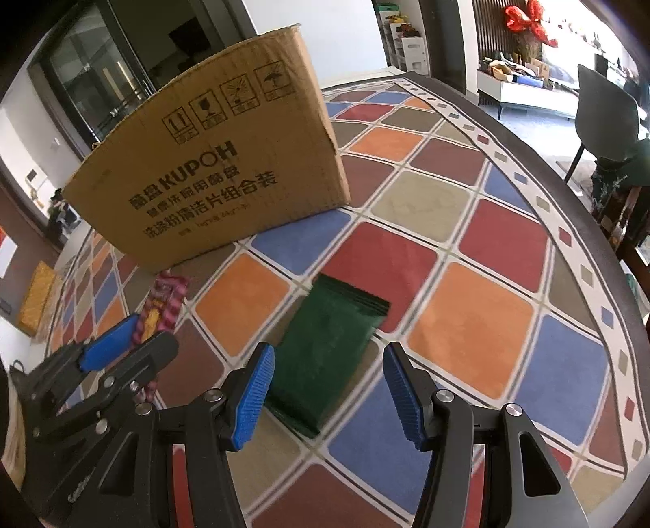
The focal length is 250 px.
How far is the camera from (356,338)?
0.14 meters

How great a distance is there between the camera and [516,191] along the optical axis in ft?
0.55

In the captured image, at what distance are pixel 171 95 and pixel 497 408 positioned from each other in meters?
0.25

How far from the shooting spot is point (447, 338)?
0.429ft

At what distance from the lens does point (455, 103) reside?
273 millimetres

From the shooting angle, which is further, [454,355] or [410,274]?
[410,274]

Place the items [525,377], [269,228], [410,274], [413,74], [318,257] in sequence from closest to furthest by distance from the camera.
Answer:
[525,377] → [410,274] → [318,257] → [269,228] → [413,74]

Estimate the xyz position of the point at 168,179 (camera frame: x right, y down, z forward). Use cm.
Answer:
(-11.5, -7.2, 14.3)

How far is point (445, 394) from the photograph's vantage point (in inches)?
2.88

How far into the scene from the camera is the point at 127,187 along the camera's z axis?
135mm

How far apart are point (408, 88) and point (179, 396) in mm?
545

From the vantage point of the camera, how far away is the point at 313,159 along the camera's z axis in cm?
15.7

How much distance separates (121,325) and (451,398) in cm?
18.4

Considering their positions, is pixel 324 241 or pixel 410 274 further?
pixel 324 241

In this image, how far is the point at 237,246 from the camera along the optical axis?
21.6cm

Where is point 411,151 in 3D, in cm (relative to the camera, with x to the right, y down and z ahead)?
(8.6, -13.4, 22.7)

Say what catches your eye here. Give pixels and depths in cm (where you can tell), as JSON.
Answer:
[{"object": "dark green packet", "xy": [325, 353], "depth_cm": 13.6}, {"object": "round table", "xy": [467, 228], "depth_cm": 16.4}, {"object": "cardboard box", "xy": [228, 163], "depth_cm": 14.6}, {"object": "yellow packet", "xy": [37, 305]}]

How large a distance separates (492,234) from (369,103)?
0.30 m
